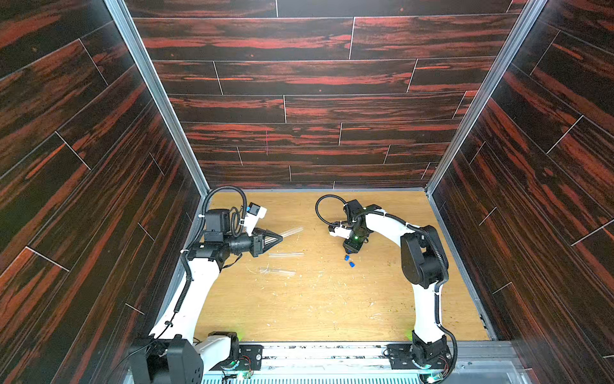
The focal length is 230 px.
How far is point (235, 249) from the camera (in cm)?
64.5
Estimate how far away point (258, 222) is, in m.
0.67
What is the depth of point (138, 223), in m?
0.78
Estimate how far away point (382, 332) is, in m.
0.80
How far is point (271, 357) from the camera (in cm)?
75.9
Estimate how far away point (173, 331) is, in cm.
41.0
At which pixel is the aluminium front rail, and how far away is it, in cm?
(296, 363), 75.1 cm
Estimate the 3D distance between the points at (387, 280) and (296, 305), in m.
0.36
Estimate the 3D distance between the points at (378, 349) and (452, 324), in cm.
28.1
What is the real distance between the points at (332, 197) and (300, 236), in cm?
26.2
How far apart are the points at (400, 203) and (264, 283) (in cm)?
76.5
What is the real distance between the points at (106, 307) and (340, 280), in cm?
73.3
